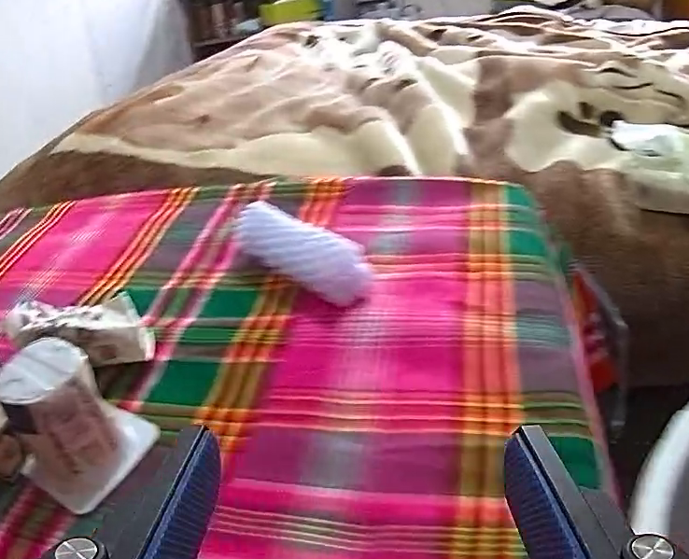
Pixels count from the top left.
### Could you estimate how much farther the surface at x=246, y=244 is from the camera than the surface at x=500, y=347?
About 9.2 centimetres.

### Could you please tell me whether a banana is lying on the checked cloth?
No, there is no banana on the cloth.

### How far away does the surface at x=37, y=48 sit from the point where this was shot?
About 151.8 centimetres.

### Determine whether the surface at x=133, y=479 is positioned farther from the camera than the plaid cloth located at x=352, y=348.
Nope.

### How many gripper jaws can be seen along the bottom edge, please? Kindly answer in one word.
Two

### The surface at x=54, y=426 closer than 50 centimetres to the lens?
Yep.

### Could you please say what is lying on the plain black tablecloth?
The tablecloth is actually multicoloured plaid.

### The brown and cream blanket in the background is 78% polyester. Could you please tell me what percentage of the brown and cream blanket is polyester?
78% polyester

